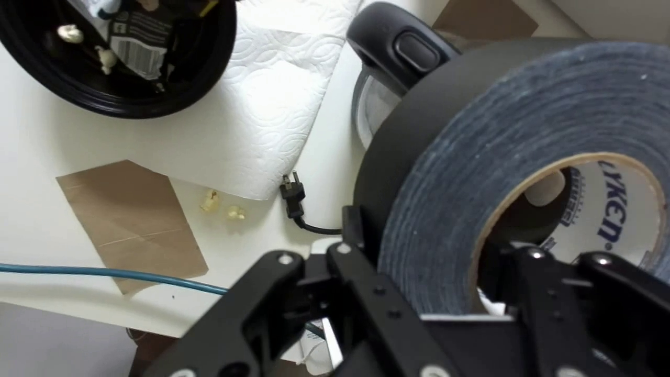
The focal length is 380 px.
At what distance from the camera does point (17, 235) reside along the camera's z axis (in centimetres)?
42.4

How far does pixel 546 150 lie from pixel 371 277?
0.074 metres

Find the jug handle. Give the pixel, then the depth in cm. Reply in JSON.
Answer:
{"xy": [388, 31], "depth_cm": 22.7}

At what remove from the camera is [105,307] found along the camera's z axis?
0.488m

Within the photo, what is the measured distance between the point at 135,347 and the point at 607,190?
126.5cm

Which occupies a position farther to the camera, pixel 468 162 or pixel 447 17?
pixel 447 17

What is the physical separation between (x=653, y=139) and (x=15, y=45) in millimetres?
411

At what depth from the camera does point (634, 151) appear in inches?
5.24

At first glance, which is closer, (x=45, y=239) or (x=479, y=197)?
(x=479, y=197)

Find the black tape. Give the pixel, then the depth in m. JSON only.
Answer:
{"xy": [461, 178], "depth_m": 0.126}

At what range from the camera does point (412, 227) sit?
0.428ft

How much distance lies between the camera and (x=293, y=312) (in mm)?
116

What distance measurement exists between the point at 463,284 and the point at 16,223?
1.578 ft

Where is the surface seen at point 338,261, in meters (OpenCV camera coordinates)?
(0.000, 0.022, 0.118)

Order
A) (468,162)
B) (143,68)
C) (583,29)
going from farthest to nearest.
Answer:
1. (583,29)
2. (143,68)
3. (468,162)

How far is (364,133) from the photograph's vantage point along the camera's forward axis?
15.82 inches

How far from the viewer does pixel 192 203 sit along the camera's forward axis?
0.448 m

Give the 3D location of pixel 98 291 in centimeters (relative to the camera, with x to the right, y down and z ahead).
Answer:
(-29.6, 12.6, 47.6)

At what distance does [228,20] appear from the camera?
12.61 inches
